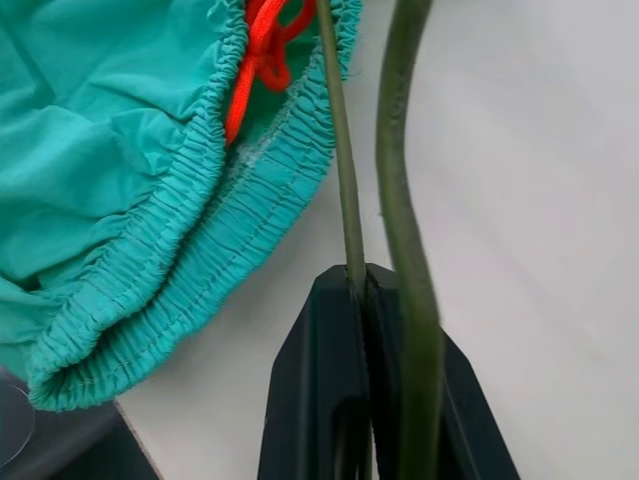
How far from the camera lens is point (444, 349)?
0.221 feet

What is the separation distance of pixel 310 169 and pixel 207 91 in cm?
3.5

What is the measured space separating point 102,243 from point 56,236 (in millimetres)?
13

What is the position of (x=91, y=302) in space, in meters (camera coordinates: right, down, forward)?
(-0.054, 0.014, 0.094)

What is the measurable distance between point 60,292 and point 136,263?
20 millimetres

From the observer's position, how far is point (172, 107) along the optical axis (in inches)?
4.24

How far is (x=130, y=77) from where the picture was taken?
0.114m

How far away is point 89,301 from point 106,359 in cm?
1.5

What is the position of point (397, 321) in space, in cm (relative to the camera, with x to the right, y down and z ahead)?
(1.4, 1.3, 6.7)

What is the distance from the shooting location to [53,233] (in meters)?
0.102

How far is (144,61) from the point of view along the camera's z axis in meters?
0.118

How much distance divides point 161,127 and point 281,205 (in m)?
0.040

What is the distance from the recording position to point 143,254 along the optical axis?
0.098 meters

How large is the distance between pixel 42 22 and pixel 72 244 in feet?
0.239

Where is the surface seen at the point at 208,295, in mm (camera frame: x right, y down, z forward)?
(-26, 13, 97)

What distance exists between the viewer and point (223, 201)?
3.96 inches

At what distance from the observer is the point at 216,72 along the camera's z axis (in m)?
0.101

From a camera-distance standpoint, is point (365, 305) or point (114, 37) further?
point (114, 37)

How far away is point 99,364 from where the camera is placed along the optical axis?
0.095 meters

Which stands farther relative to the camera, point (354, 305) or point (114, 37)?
point (114, 37)
